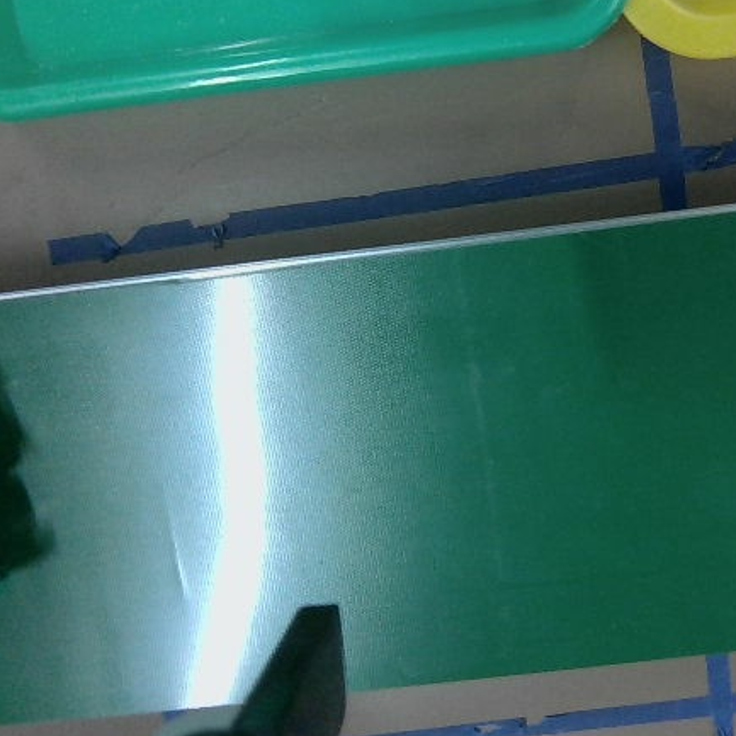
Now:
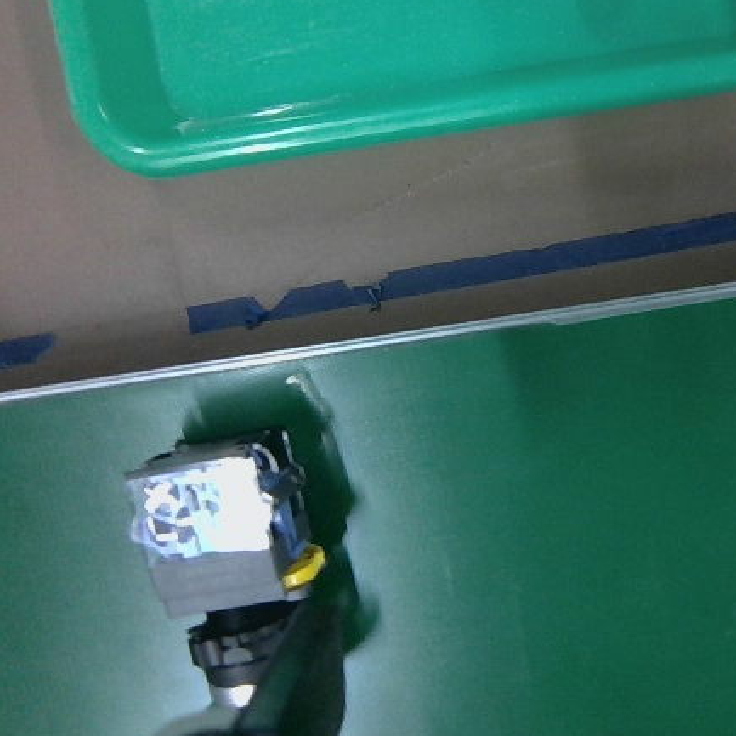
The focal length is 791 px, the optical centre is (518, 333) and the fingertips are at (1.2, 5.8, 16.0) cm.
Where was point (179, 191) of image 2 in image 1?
[37, 136]
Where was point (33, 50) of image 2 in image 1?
out of view
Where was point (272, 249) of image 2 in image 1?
[124, 190]
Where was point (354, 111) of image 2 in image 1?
[195, 64]
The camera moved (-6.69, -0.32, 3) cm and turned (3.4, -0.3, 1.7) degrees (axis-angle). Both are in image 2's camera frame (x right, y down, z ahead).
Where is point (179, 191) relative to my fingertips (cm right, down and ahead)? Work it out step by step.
Same point in image 1: (37, 136)
Lens distortion: small
Corrected for the turn = (37, 136) rotated by (-3.4, 0.3, -1.7) degrees = (44, 200)
Disparity in x = 44 - 179 = -135 px
Pixels from centre = 44 - 518 = -474 px
Depth = (focal length × move right - pixels from centre × move ahead) / disparity = (791 × (-6.69) - (-474) × 3) / (-135) = (-5291.79 - (-1422)) / (-135) = -3869.79 / (-135) = 28.7 cm
Right of the camera = (x - centre x) × depth / focal length = (179 - 518) × 28.7 / 791 = -12.3 cm
Down from the camera = (y - centre y) × depth / focal length = (191 - 333) × 28.7 / 791 = -5.2 cm
From the fingertips = (right, down, depth) - fingertips = (-12.3, -5.2, 28.7) - (1.2, 5.8, 16.0) = (-13.5, -11.0, 12.7) cm
Between the fingers? no
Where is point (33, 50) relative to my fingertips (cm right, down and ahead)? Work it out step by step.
Same point in image 1: out of view, so can't triangulate
Estimated depth ≈ 27.6 cm
Right of the camera = (x - centre x) × depth / focal length = (33 - 518) × 27.6 / 791 = -16.9 cm
Down from the camera = (y - centre y) × depth / focal length = (50 - 333) × 27.6 / 791 = -9.9 cm
From the fingertips = (right, down, depth) - fingertips = (-16.9, -9.9, 27.6) - (1.2, 5.8, 16.0) = (-18.1, -15.7, 11.6) cm
Between the fingers? no
